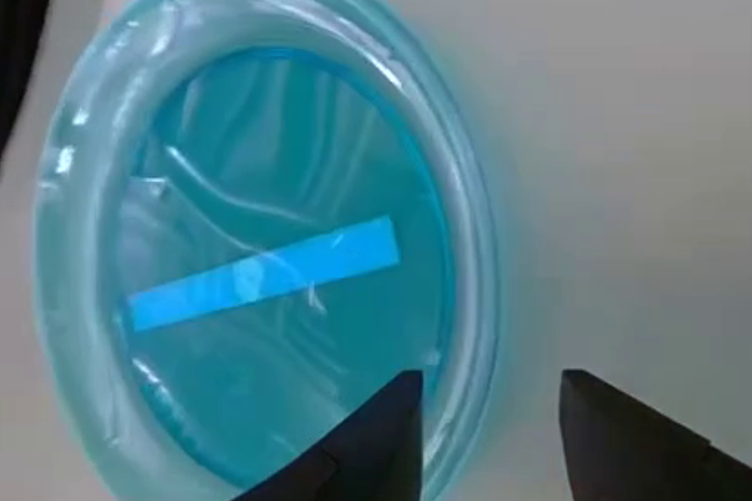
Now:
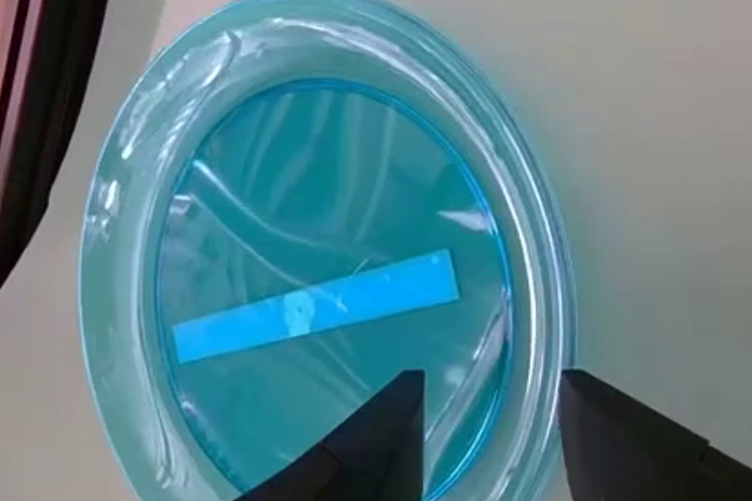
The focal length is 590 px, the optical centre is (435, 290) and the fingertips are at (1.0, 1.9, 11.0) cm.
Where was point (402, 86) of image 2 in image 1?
[348, 56]
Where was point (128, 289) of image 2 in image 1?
[83, 254]
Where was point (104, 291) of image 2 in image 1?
[58, 255]
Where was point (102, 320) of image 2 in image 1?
[56, 284]
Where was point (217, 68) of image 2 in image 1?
[164, 37]
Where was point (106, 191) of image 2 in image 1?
[59, 156]
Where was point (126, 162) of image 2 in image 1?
[79, 128]
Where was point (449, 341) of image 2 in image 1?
[392, 305]
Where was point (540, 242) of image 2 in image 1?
[477, 211]
